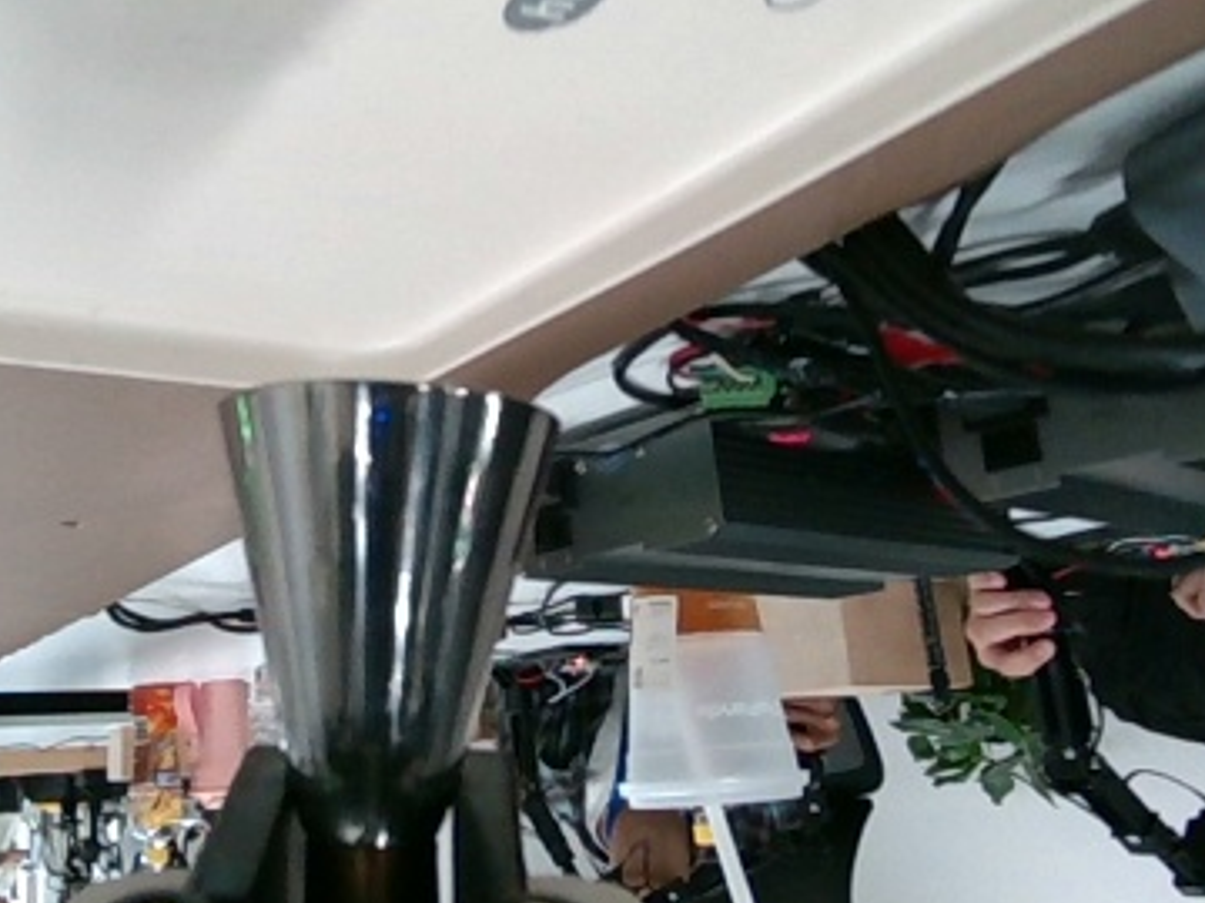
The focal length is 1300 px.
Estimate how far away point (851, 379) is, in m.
0.42
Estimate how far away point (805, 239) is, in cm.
35.7
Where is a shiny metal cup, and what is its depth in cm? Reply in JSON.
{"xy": [389, 493], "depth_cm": 13.7}
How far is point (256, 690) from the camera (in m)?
1.70
